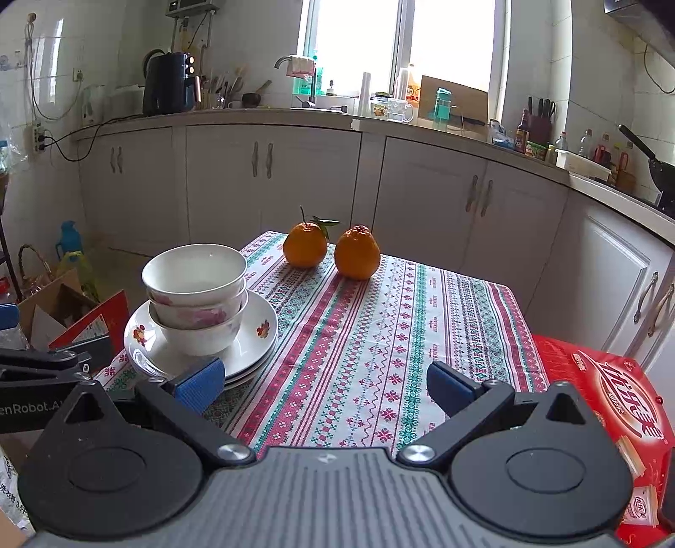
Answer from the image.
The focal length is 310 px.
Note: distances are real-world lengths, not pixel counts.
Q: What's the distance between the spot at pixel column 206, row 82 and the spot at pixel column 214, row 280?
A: 1.663 metres
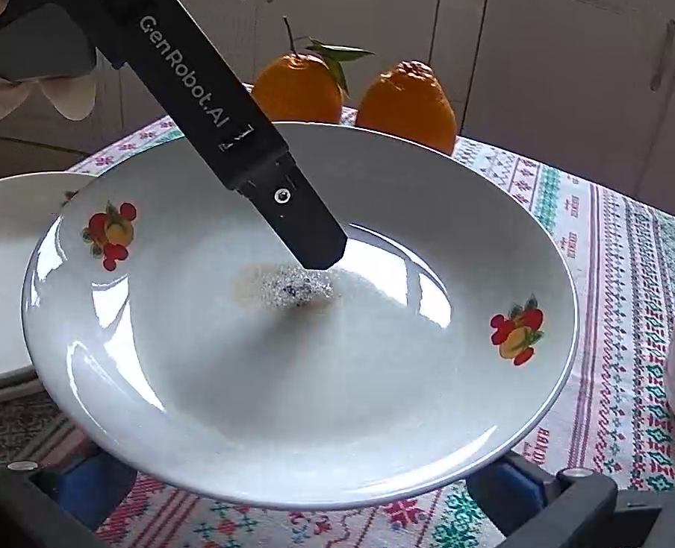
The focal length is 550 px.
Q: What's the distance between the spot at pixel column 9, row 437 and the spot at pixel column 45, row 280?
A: 0.113 metres
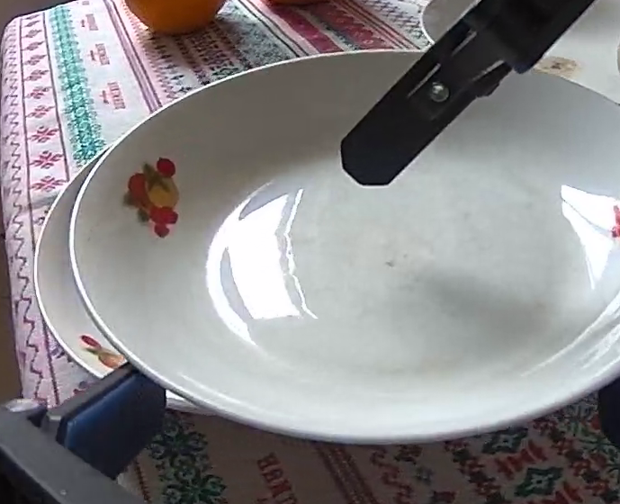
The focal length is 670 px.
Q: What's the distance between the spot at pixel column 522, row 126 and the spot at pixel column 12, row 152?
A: 0.277 metres
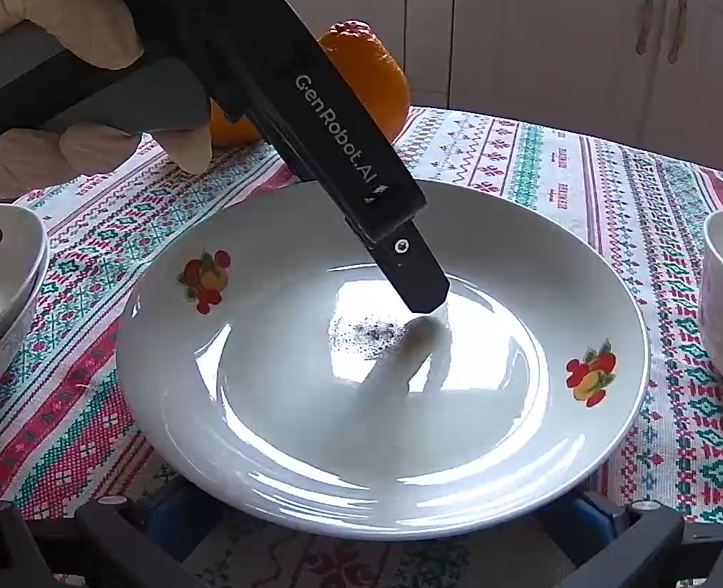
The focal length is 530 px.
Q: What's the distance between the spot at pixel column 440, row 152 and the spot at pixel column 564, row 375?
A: 0.245 metres
